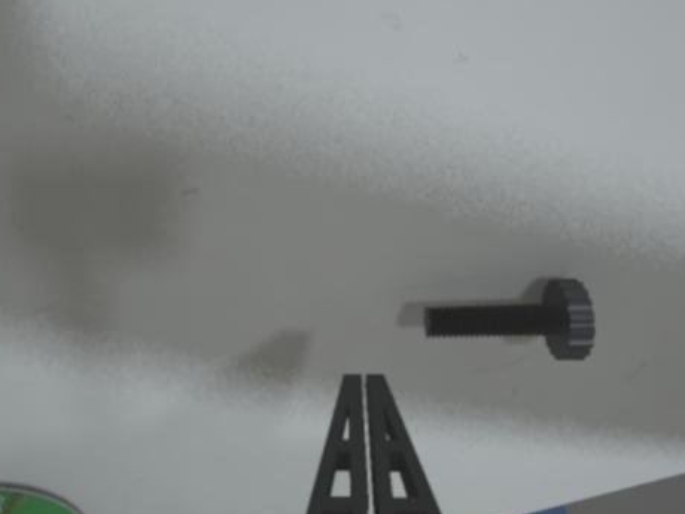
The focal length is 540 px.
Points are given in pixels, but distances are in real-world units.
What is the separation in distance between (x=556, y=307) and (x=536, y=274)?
0.015 meters

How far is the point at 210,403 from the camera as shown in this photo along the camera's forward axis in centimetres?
24.9

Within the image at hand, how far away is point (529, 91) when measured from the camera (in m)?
0.156

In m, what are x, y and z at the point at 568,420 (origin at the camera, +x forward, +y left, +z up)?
(0.257, -0.105, -0.077)

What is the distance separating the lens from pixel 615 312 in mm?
212

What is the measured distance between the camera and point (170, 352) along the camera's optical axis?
0.227 m

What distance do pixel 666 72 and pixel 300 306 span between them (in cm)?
14.1

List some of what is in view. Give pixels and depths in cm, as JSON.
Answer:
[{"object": "bolt", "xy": [550, 319], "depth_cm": 18.9}]

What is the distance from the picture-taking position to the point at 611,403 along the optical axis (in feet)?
0.814

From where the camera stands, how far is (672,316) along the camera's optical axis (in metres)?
0.214

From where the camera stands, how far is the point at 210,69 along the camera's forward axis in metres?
0.151

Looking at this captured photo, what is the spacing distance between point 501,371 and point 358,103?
137 mm

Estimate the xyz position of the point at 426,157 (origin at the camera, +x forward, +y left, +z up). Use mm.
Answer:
(169, -26, 32)

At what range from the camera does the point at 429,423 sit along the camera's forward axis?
0.849 feet
